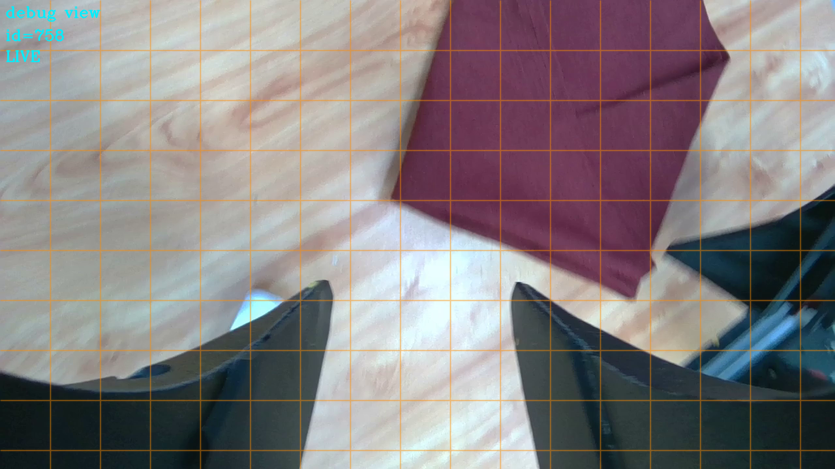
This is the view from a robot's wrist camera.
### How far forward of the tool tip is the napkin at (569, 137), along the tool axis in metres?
0.199 m.

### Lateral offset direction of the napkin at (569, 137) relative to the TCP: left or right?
Right.

